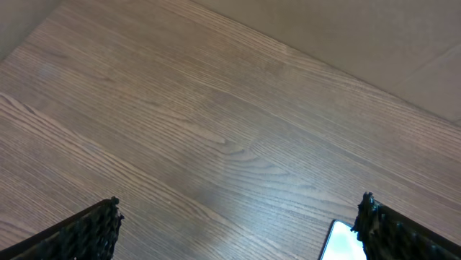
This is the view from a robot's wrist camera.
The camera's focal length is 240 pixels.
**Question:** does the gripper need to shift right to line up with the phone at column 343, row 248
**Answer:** Yes.

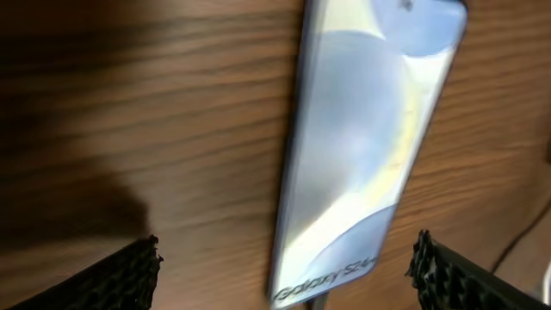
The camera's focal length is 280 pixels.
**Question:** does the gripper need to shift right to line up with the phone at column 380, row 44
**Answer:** Yes.

